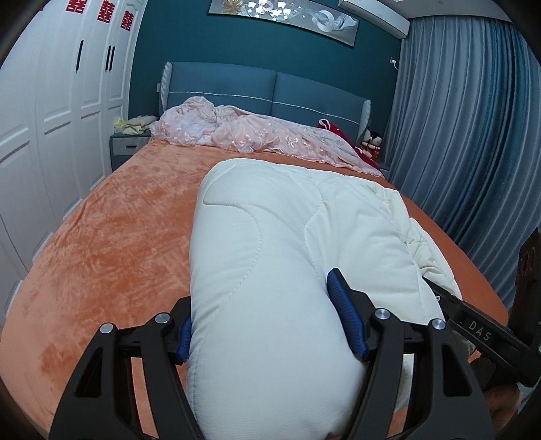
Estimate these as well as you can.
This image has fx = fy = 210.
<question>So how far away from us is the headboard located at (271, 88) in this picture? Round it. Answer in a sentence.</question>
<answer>As far as I can tell, the headboard located at (271, 88) is 1.5 m from the camera.</answer>
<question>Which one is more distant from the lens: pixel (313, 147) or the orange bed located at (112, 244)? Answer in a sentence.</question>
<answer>Of pixel (313, 147) and the orange bed located at (112, 244), the one sitting further away is pixel (313, 147).</answer>
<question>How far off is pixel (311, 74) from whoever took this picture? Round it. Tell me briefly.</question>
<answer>Looking through the camera, pixel (311, 74) is about 1.5 m away.</answer>
